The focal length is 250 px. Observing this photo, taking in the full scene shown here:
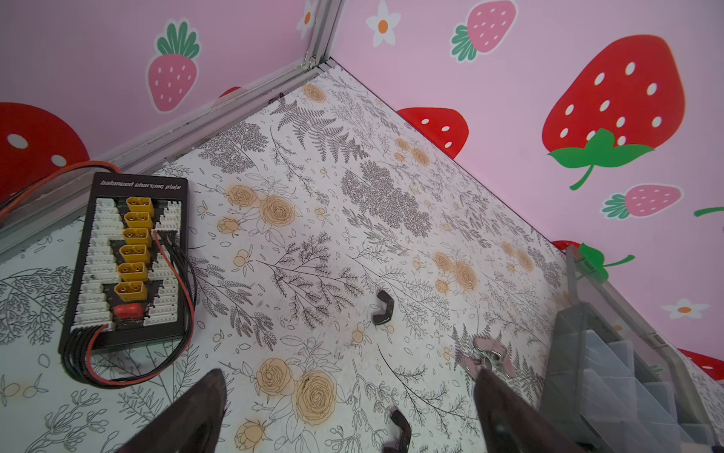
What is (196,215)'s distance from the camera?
254 mm

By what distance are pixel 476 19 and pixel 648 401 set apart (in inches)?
22.55

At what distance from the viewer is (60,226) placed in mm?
205

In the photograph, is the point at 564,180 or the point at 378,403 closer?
the point at 378,403

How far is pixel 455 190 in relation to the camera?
476 millimetres

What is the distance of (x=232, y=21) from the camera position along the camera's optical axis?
0.324 metres

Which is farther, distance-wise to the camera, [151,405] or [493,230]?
[493,230]

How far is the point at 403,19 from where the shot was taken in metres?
0.451

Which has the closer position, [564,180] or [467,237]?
[467,237]

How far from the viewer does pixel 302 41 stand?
48.8cm

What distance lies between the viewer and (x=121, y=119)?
0.275 m

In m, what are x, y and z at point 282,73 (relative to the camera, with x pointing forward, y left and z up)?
(0.467, 0.128, 0.283)

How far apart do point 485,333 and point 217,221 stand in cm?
35.8

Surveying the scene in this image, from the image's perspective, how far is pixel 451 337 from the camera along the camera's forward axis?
0.317m

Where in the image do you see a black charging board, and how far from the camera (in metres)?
(129, 259), 0.197 metres

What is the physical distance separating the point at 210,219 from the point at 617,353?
57.7cm

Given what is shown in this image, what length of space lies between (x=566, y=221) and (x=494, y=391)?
2.013ft

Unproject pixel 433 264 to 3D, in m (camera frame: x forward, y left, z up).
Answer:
(0.362, -0.116, -0.035)
